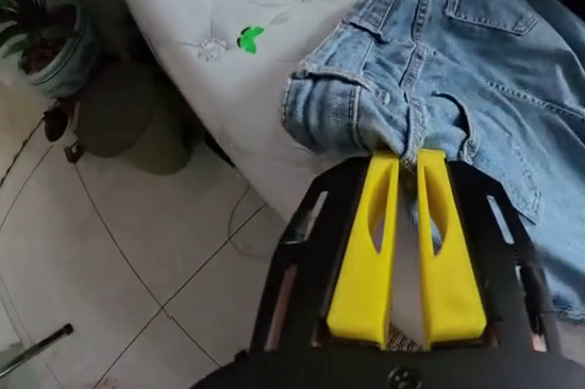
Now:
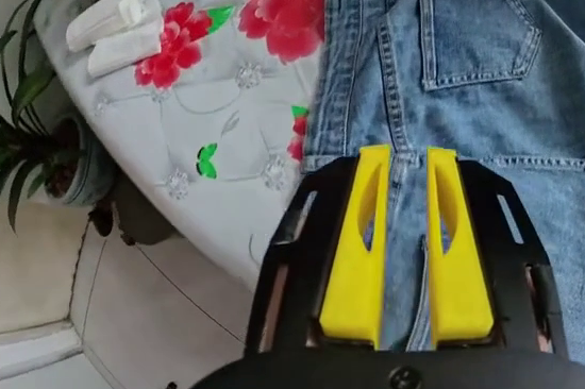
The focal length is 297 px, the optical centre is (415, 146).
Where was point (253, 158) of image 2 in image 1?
[293, 49]
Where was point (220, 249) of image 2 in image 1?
[232, 114]
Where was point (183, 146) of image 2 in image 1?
[228, 21]
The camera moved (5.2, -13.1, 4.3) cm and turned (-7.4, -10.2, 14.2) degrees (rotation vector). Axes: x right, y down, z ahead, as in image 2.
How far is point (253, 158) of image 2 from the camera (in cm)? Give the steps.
Match in image 1: (293, 49)
Lens distortion: too large to triangulate
Depth by eye ≈ 27.0 cm
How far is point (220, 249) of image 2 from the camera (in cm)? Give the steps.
Match in image 1: (232, 114)
Lens distortion: too large to triangulate
Depth by eye ≈ 25.0 cm
